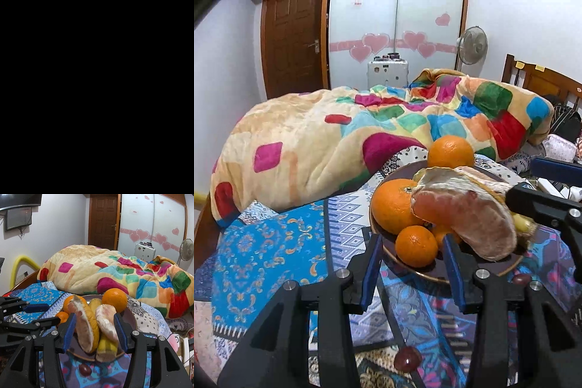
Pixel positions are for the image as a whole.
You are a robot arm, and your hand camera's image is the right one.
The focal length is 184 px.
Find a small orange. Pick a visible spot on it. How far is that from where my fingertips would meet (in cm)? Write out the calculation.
Where the fingertips would meet: at (413, 240), depth ≈ 13.1 cm
Small orange: at (416, 246), depth ≈ 14.4 cm
Ahead = object depth − fingertip depth = 14.4 − 13.1 = 1.3 cm
Right of the fingertips ≈ 0.3 cm
Down from the fingertips ≈ 0.9 cm
Total distance = √(ahead² + right² + down²) = √(1.3² + 0.3² + 0.9²) = 1.6 cm
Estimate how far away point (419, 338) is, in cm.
11.9
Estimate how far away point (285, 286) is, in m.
0.060
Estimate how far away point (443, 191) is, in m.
0.149
